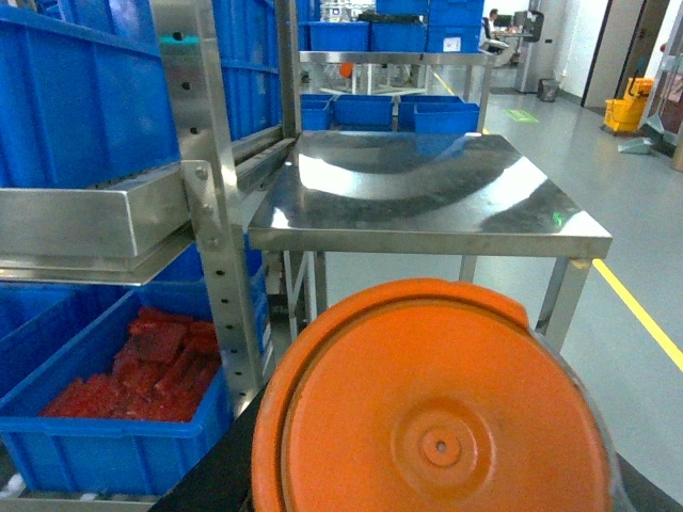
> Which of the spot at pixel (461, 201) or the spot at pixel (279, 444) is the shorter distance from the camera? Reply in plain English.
Between the spot at pixel (461, 201) and the spot at pixel (279, 444), the one more in the foreground is the spot at pixel (279, 444).
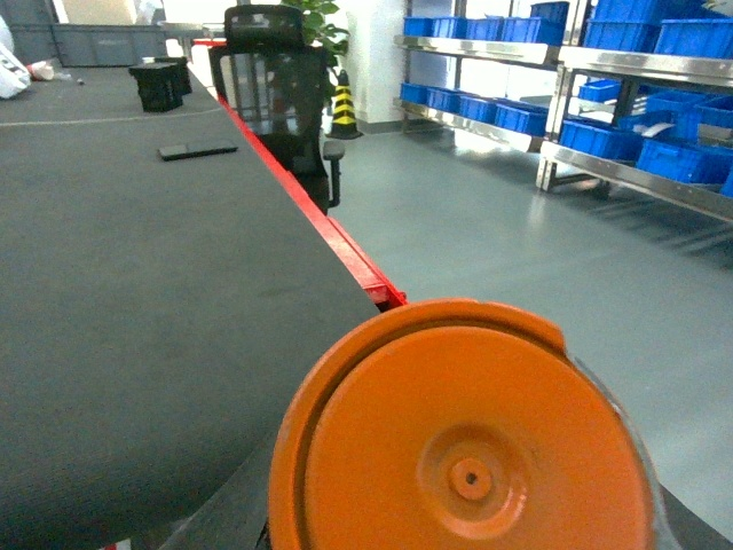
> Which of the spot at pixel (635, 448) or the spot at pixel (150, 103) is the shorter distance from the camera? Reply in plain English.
Between the spot at pixel (635, 448) and the spot at pixel (150, 103), the one more in the foreground is the spot at pixel (635, 448).
